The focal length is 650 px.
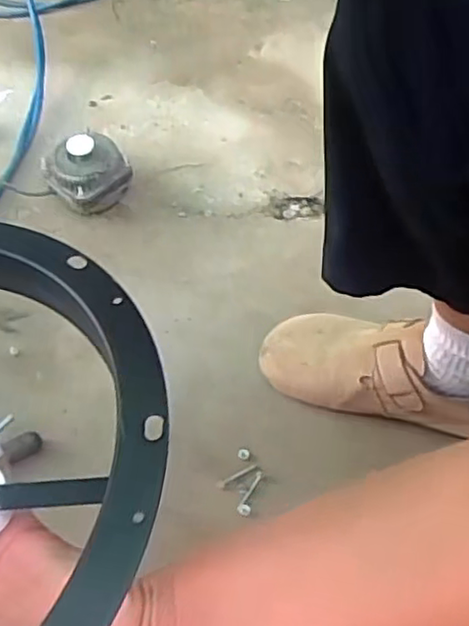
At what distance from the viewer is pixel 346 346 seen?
61.0 cm

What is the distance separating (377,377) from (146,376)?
1.231 ft

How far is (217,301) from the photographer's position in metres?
0.693

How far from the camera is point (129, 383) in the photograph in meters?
0.236

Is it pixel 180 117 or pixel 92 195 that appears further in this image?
pixel 180 117

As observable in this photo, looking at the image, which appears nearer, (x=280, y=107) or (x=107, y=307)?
(x=107, y=307)

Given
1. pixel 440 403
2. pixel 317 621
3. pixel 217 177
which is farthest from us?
pixel 217 177

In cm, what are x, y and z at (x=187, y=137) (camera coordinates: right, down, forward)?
(-6.1, -22.6, 82.4)

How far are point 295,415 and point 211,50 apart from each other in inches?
21.68

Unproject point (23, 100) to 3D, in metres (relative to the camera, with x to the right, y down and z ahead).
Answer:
(-0.279, -0.281, 0.840)

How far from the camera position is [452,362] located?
21.49 inches

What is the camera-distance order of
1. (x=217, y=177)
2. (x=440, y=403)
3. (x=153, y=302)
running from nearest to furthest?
(x=440, y=403) < (x=153, y=302) < (x=217, y=177)

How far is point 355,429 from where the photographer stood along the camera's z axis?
610 mm

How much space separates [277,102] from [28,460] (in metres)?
0.541

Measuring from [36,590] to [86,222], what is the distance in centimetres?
53.8

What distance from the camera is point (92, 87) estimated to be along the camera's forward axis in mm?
861

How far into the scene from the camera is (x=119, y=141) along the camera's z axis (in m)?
0.816

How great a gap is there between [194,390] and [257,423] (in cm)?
6.9

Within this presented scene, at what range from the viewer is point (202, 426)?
2.013ft

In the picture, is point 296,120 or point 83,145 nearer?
point 83,145

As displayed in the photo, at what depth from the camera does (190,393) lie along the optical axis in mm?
634

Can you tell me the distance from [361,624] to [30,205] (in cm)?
62.7

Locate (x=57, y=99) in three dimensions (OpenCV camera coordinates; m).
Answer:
(-0.234, -0.282, 0.840)
